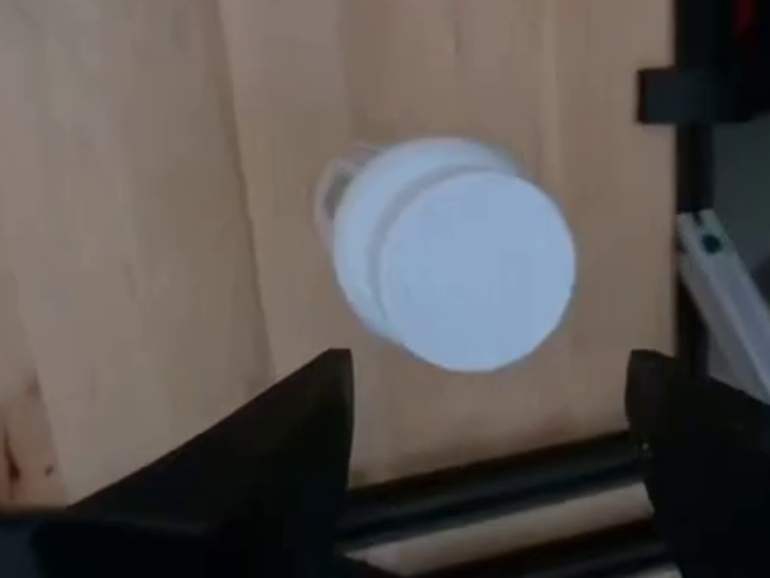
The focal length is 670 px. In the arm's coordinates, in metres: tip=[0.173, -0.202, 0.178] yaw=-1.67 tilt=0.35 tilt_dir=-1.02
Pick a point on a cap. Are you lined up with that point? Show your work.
Cap: at (465, 273)
Going straight down, the gripper lands at: (415, 314)
Offset right in the picture ~ 0.012 m
Offset up in the picture ~ 0.009 m
Picture right, in the arm's axes = (cos(yaw), sin(yaw)) = (cos(-1.67), sin(-1.67)) = (-0.099, -0.995)
Picture up, in the arm's axes = (-sin(yaw), cos(yaw)) = (0.995, -0.099)
Move = offset right * picture right + offset up * picture up = 0.012 * (-0.099, -0.995) + 0.009 * (0.995, -0.099) = (0.008, -0.013) m
Goal = tip + move = (0.173, -0.202) + (0.008, -0.013) = (0.181, -0.215) m
Distance to move = sqrt(0.008**2 + (-0.013)**2) = 0.015 m
Lined up (within 0.02 m)? 0.015 < 0.02, so yes
